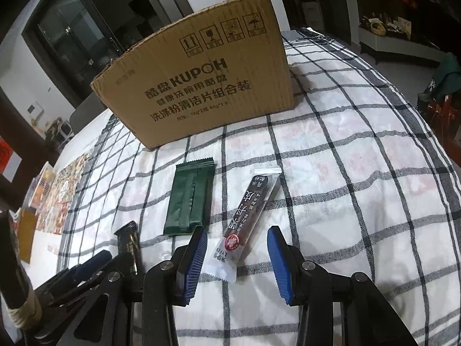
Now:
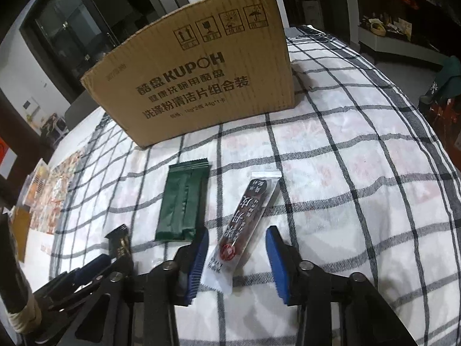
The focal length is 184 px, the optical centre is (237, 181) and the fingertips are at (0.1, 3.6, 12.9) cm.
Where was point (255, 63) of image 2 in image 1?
[255, 68]
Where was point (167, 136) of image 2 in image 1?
[173, 137]
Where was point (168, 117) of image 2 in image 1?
[174, 119]
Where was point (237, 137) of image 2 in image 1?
[240, 137]
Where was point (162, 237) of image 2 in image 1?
[170, 231]
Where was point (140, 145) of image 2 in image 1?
[148, 147]
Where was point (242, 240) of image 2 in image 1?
[245, 231]
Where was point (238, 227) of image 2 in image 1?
[242, 219]
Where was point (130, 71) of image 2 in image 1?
[138, 77]
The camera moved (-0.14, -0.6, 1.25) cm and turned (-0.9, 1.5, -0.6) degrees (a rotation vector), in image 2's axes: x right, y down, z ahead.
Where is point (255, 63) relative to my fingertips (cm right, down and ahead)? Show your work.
In image 1: (255, 68)
Lens distortion: too large to triangulate
Estimated depth ≈ 15.2 cm
Right of the camera ≈ 1.8 cm
Down from the camera ≈ -11.5 cm
From the fingertips = (right, down, depth) - fingertips = (1.8, -11.5, 15.2) - (0.1, 3.6, 12.9) = (1.7, -15.1, 2.3) cm
Between the fingers? no
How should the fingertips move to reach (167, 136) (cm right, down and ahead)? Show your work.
In image 1: (173, 137)
Lens distortion: small
With the camera's turn undone = (173, 137) rotated by (0.9, -1.5, 0.6) degrees = (168, 133)
Parallax in y = 133 - 136 = -3 px, too small to triangulate
Estimated depth ≈ 23.9 cm
Right of the camera ≈ -9.8 cm
Down from the camera ≈ -6.3 cm
From the fingertips = (right, down, depth) - fingertips = (-9.8, -6.3, 23.9) - (0.1, 3.6, 12.9) = (-9.9, -9.9, 11.0) cm
Between the fingers? no
